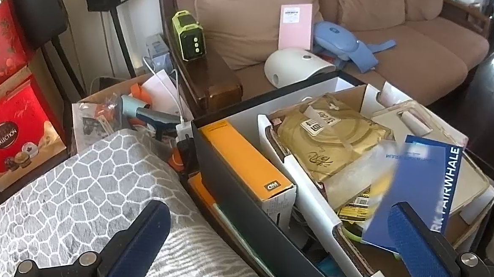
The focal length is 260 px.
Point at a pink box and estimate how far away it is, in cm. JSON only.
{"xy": [295, 26], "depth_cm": 84.9}
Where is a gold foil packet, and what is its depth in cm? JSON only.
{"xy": [331, 136], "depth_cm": 24.6}
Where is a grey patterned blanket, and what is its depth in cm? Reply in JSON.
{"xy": [82, 220], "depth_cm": 26.3}
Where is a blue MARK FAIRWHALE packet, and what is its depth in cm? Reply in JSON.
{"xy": [411, 190], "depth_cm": 22.4}
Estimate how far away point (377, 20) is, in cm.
118.8
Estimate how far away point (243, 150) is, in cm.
28.7
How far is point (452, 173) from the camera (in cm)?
22.1
